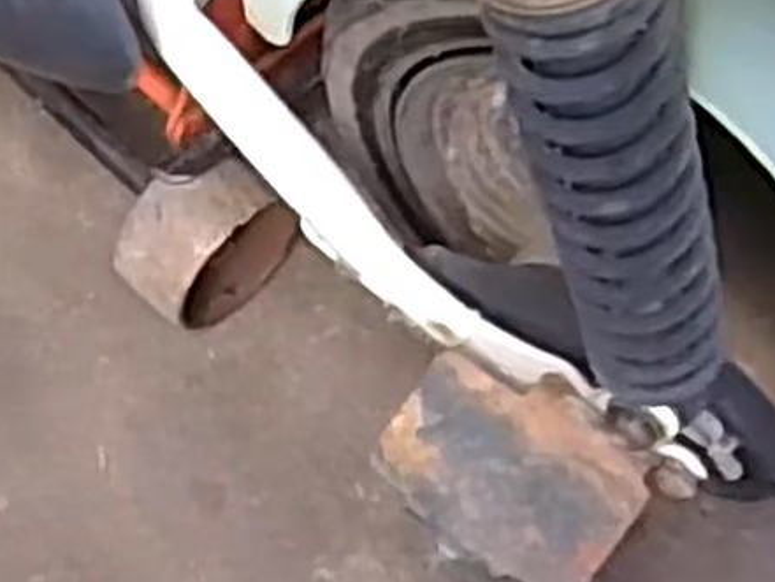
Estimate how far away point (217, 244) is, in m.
0.67
